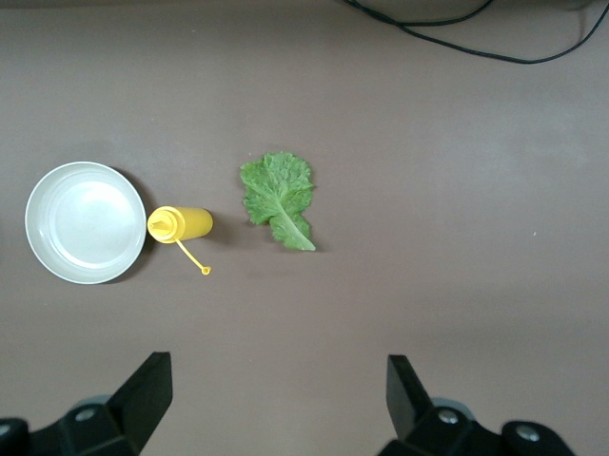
closer to camera: point (x=337, y=384) or point (x=397, y=422)?
(A) point (x=337, y=384)
(B) point (x=397, y=422)
Answer: B
Where along the depth axis is point (x=495, y=319), counting from the camera?
(A) 604 mm
(B) 282 mm
(C) 131 mm
Answer: A
In this picture, how far from the camera is point (x=22, y=17)?
(A) 595 mm
(B) 365 mm
(C) 971 mm
(D) 1584 mm
Answer: A
Give me the depth of point (x=542, y=257).
(A) 311 mm
(B) 1141 mm
(C) 596 mm
(D) 163 mm
Answer: C
How far back from the lens is point (x=323, y=409)?
(A) 622 mm
(B) 360 mm
Answer: A
How far is point (x=284, y=306) from me, looking through this camera?
(A) 613 mm
(B) 4923 mm
(C) 2458 mm
(D) 1227 mm
Answer: A
What is the direct line distance between point (x=284, y=306) and point (x=495, y=319)?
(A) 122 mm
(B) 348 mm
(C) 206 mm
(D) 588 mm
Answer: B
